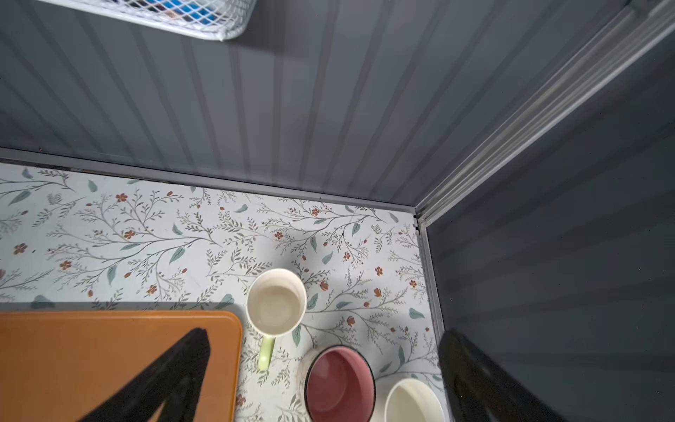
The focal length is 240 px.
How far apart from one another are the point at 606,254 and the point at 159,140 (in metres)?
0.65

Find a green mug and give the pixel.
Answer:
(277, 303)

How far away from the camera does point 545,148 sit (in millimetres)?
336

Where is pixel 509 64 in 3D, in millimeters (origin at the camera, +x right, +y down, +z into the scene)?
(228, -166, 293)

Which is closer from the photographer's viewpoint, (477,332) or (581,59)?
(581,59)

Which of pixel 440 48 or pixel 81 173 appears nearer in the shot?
pixel 440 48

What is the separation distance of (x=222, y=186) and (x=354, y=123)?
304mm

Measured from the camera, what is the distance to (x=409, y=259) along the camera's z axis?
0.51 m

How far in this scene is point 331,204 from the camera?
53.1cm

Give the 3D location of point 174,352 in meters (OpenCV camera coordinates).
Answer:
(-0.051, 0.045, 0.078)

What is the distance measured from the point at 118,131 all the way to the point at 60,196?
16.0cm

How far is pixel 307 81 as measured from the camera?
320mm

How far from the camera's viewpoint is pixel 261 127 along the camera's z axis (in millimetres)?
387

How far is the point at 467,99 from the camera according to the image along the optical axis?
33.4cm

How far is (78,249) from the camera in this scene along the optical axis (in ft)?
1.28

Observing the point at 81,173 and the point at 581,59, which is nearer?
the point at 581,59

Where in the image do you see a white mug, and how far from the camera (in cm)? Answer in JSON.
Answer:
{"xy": [415, 402], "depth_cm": 34.9}

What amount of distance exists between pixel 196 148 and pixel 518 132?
1.755 ft

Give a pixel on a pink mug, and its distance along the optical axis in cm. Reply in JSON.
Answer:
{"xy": [339, 383], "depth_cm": 37.1}

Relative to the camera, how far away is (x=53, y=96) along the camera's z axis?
1.155 feet
